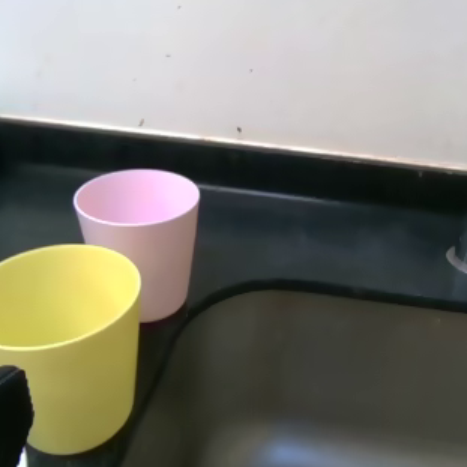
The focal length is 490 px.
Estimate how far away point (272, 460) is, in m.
0.278
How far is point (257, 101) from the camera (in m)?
0.464
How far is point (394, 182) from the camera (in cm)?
47.1
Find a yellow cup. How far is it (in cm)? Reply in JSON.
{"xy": [48, 311], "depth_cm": 25.7}
